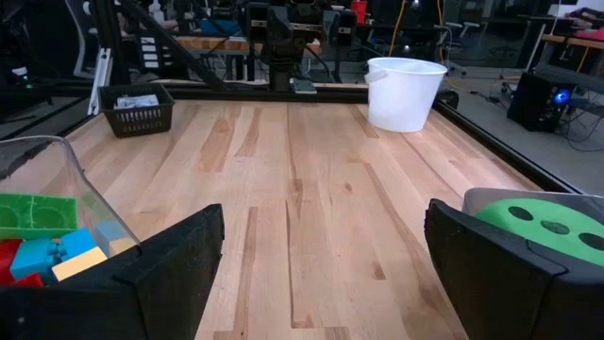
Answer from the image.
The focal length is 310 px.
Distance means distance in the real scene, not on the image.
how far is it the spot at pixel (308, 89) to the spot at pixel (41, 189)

About 54 centimeters.

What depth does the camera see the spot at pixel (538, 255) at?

About 7 centimeters.

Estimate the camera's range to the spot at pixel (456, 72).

About 459 centimeters.

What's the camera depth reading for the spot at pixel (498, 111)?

About 328 centimeters.

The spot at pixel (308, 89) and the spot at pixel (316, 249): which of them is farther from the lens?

The spot at pixel (308, 89).

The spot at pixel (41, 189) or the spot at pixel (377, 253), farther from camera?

The spot at pixel (41, 189).

